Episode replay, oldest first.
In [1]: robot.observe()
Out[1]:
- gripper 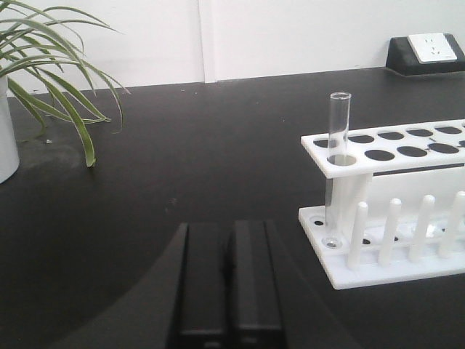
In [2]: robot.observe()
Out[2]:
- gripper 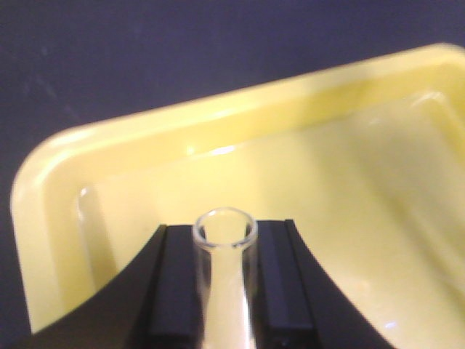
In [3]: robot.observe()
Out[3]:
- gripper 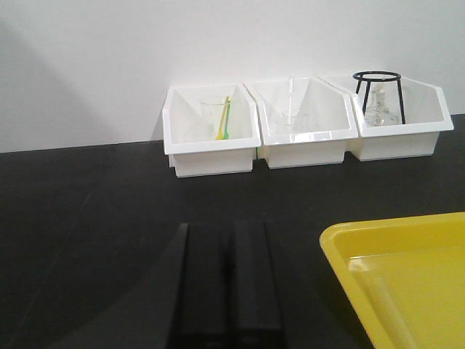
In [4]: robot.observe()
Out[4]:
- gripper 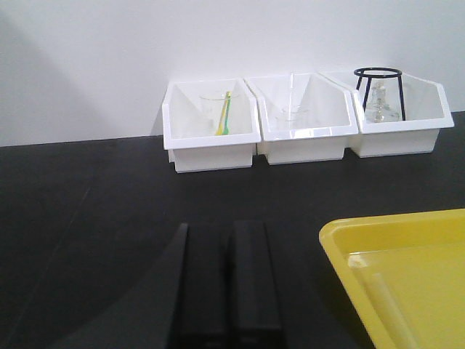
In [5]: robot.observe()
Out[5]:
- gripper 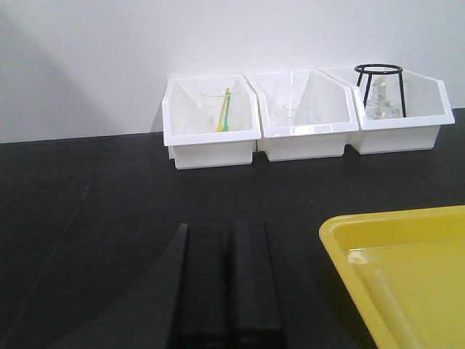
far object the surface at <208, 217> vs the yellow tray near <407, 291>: the surface at <208, 217>
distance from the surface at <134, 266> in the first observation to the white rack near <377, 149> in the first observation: 0.24 metres
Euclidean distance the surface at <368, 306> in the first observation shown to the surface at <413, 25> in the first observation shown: 0.78 metres
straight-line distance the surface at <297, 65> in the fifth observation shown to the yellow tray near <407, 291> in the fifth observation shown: 0.53 metres
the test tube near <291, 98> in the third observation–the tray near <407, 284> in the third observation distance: 0.49 metres
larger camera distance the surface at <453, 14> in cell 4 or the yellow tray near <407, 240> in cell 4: the surface at <453, 14> in cell 4
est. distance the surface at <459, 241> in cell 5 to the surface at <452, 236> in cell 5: 0.01 metres
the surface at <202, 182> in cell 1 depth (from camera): 0.45 metres
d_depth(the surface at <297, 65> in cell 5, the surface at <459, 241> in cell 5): 0.37 metres
